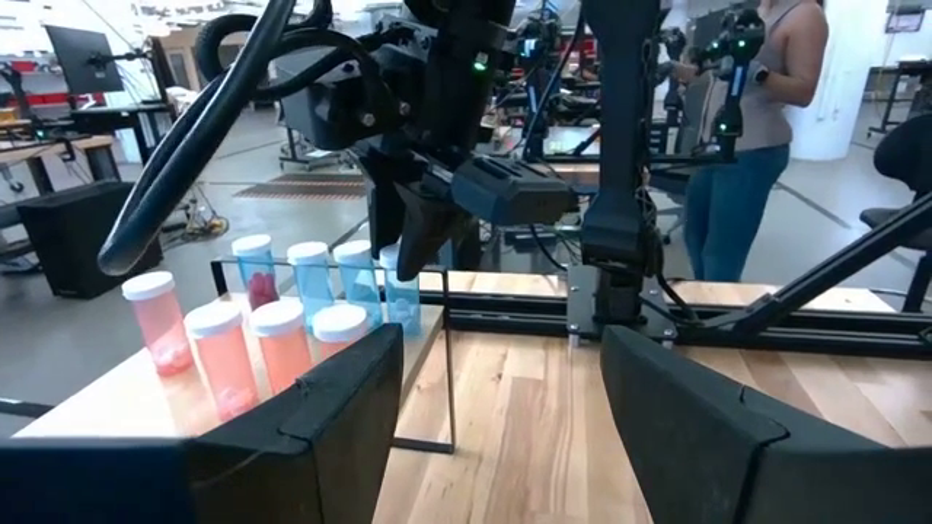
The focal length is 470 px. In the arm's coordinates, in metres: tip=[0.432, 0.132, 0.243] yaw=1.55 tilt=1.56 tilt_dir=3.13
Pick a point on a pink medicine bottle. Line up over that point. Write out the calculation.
Pink medicine bottle: at (147, 290)
Where the gripper would land: below the picture
Offset right in the picture ≈ -0.205 m
Offset up in the picture ≈ 0.158 m
Picture right, in the arm's axes = (cos(yaw), sin(yaw)) = (cos(1.55), sin(1.55)) = (0.021, 1.000)
Picture up, in the arm's axes = (-sin(yaw), cos(yaw)) = (-1.000, 0.021)
Move = offset right × picture right + offset up × picture up = -0.205 × (0.021, 1.000) + 0.158 × (-1.000, 0.021) = (-0.162, -0.202) m
Goal = tip + move = (0.432, 0.132) + (-0.162, -0.202) = (0.270, -0.070) m
Distance to move = √((-0.162)² + (-0.202)²) = 0.259 m
Lined up before the move (within 0.02 m)? 0.259 ≥ 0.02, so no
